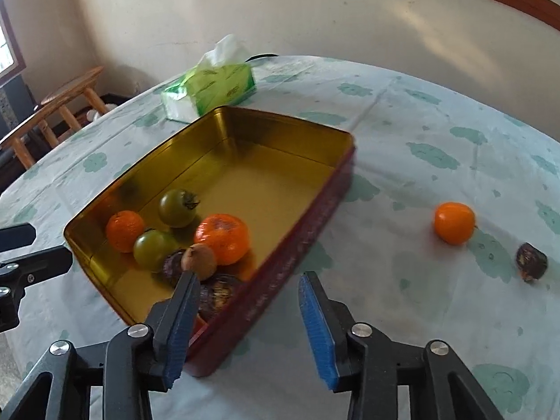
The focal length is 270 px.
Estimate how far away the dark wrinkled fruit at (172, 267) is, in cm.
20.5
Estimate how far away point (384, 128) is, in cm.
31.8
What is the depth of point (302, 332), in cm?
17.1
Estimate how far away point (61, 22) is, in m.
1.688
